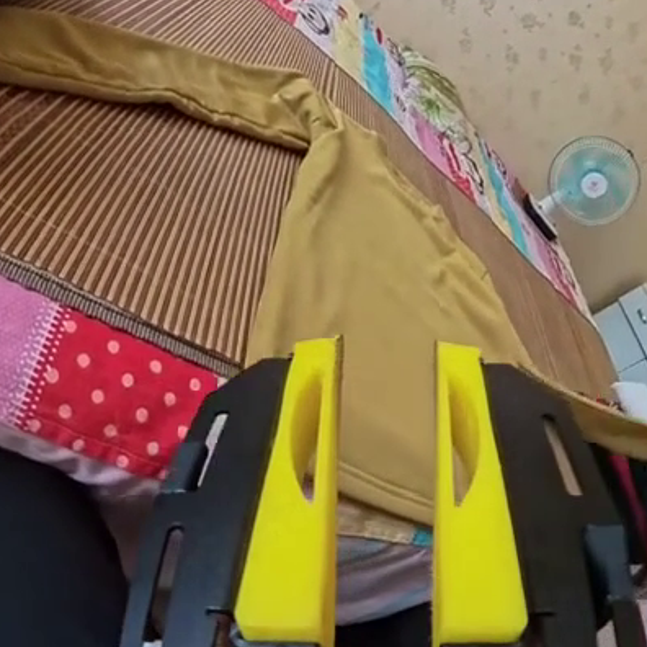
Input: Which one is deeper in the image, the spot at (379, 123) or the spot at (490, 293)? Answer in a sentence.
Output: My answer is the spot at (379, 123).
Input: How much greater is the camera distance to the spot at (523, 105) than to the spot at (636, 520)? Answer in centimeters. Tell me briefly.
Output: Just about 118.4 cm.
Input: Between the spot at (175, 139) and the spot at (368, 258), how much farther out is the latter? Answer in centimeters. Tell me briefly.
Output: Roughly 14.5 cm.
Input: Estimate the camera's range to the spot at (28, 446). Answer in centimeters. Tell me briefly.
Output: 33.4 cm from the camera.
